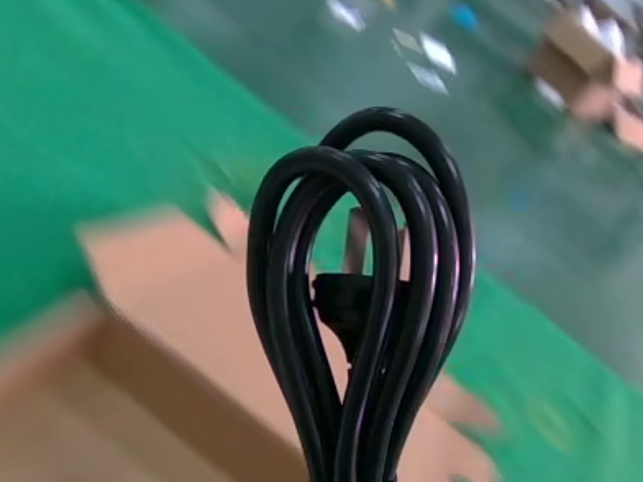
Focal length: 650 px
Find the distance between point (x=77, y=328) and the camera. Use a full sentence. The camera is separated from point (x=77, y=328) by 37.3 centimeters.
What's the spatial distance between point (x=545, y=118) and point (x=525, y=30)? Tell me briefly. Straight-line distance, point (x=545, y=118) to point (x=525, y=30): 148.4 centimeters.
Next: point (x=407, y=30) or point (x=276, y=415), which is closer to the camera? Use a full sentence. Of point (x=276, y=415) and point (x=407, y=30), the one nearer the lens is point (x=276, y=415).
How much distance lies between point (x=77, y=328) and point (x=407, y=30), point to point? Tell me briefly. Straight-line distance, point (x=77, y=328) to point (x=407, y=30): 386.7 centimeters.
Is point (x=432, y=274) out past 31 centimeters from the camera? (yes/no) no
